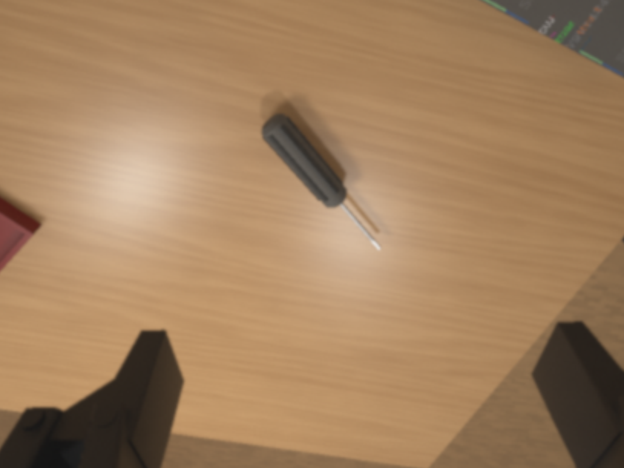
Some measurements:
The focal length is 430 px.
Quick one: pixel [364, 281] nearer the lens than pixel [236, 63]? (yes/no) No
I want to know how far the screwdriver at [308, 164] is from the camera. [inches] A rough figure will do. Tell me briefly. 11 in or so.
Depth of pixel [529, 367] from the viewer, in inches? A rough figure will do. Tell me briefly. Close to 59 in.
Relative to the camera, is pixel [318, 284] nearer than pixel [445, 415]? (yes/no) Yes
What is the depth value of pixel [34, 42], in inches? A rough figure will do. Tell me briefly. Depth: 10 in.
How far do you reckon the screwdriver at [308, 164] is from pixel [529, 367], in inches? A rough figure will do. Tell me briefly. 60 in or so.
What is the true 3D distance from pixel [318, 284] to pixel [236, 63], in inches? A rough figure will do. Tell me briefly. 8 in or so.
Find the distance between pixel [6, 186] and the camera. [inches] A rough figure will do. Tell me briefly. Roughly 13 in.
